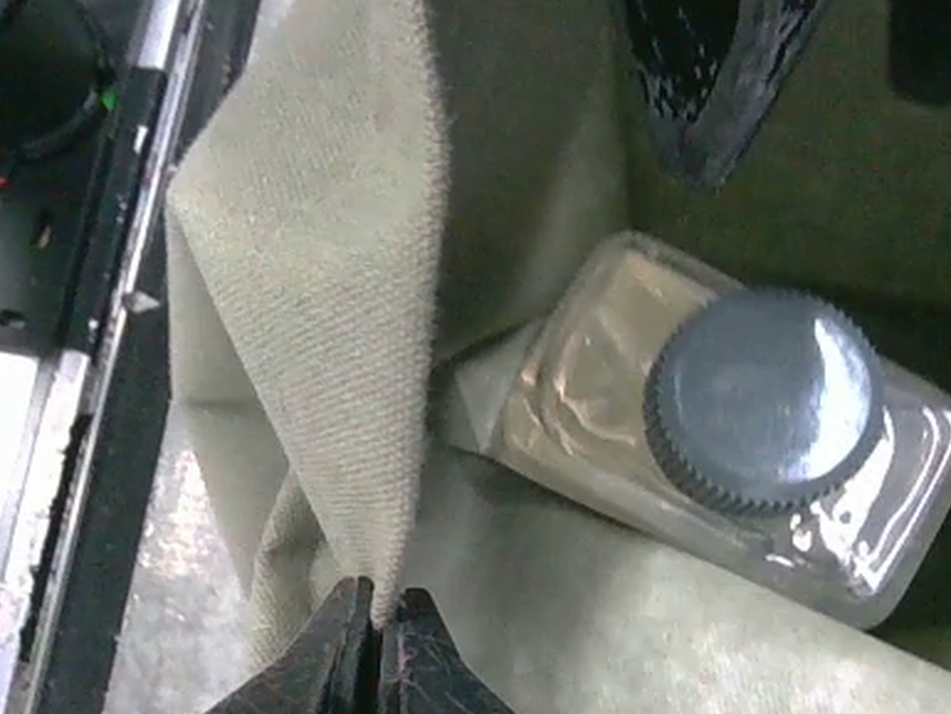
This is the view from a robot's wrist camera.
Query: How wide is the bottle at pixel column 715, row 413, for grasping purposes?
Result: 4.5 centimeters
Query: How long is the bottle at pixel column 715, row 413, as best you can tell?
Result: 7.7 centimeters
